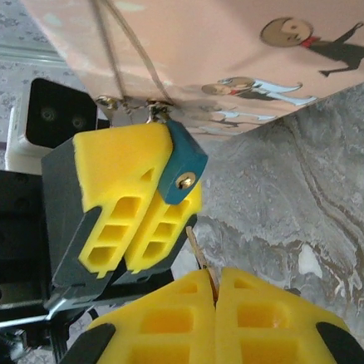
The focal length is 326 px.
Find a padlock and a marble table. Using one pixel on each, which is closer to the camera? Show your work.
Padlock: pixel (184, 160), depth ~ 11.7 cm
Marble table: pixel (360, 174), depth ~ 15.0 cm
Depths: 11.7 < 15.0
Answer: padlock
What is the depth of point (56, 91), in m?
0.19
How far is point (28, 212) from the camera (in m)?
0.15
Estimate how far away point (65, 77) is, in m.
0.75
